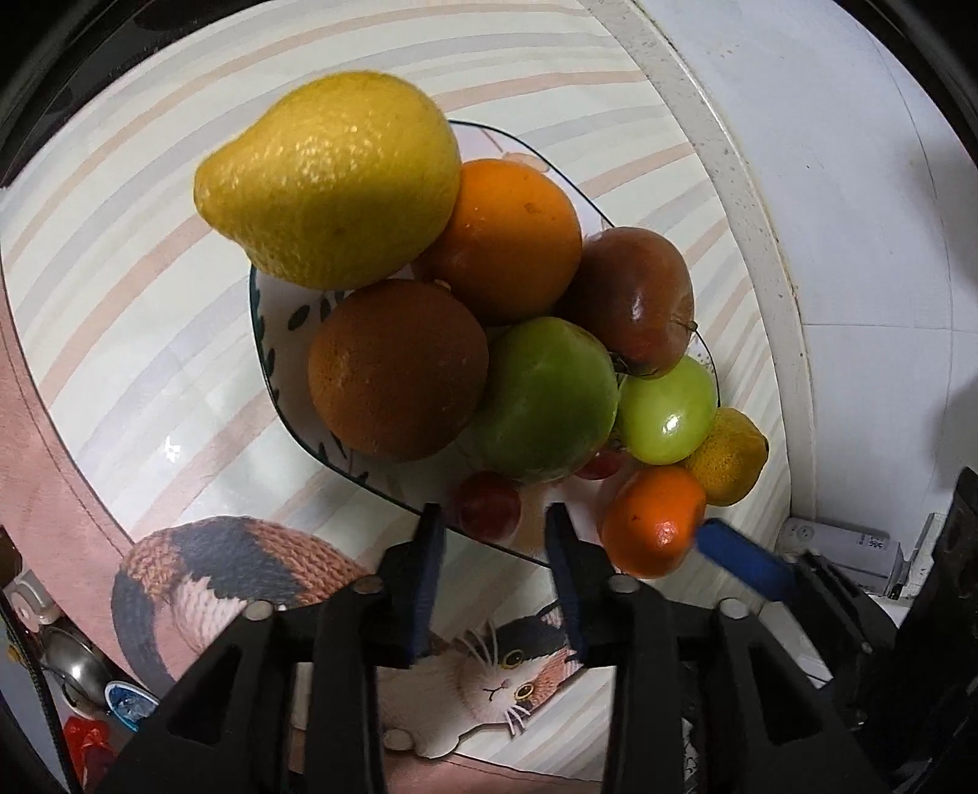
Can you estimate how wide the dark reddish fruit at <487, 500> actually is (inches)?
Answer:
My estimate is 0.9 in.
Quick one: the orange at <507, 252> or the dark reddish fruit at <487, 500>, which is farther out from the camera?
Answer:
It would be the dark reddish fruit.
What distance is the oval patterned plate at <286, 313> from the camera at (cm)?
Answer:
Roughly 10.8 cm from the viewpoint.
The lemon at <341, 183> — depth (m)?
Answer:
The camera is 0.060 m from the lemon at <341, 183>.
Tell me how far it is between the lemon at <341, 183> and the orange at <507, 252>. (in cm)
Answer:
It's about 5.8 cm.
